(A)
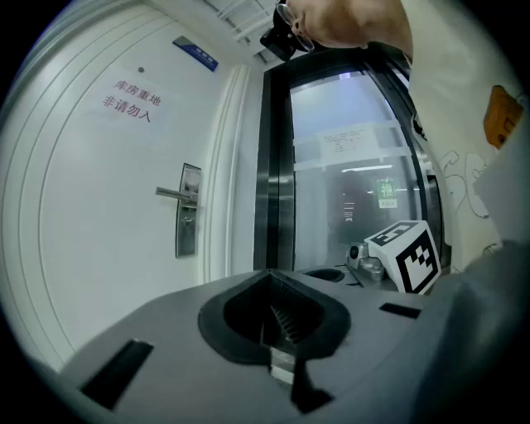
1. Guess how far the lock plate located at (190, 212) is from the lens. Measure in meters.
0.401
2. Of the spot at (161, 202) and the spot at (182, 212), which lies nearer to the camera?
spot at (161, 202)
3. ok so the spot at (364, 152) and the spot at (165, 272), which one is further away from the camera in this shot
spot at (364, 152)
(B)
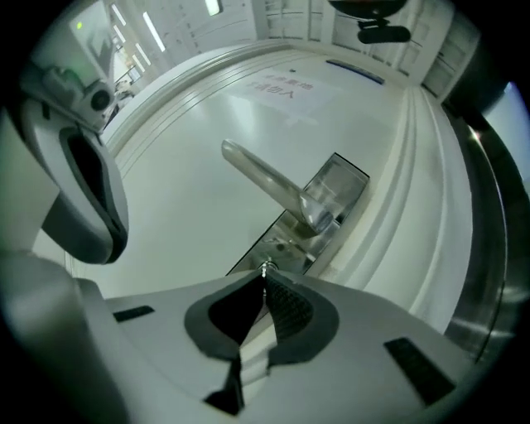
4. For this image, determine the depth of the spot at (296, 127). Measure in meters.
0.208
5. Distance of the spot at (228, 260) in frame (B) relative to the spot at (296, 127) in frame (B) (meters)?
0.255
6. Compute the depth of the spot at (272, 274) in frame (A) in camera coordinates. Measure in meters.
0.096
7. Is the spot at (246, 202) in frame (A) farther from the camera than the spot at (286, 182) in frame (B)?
Yes
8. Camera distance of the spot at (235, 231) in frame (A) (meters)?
0.553
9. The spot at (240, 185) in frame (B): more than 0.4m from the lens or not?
No
